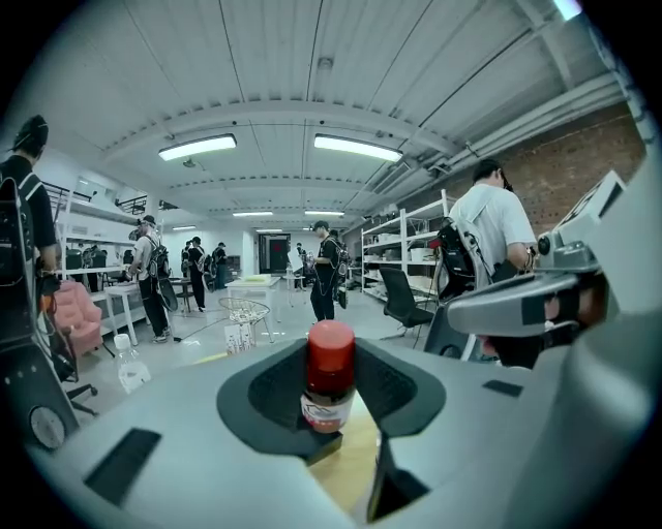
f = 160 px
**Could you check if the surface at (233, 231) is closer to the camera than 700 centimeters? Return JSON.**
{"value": true}

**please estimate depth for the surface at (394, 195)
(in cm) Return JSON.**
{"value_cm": 364.6}

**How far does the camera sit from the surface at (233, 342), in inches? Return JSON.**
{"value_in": 17.8}

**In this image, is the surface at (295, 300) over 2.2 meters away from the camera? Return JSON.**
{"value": true}

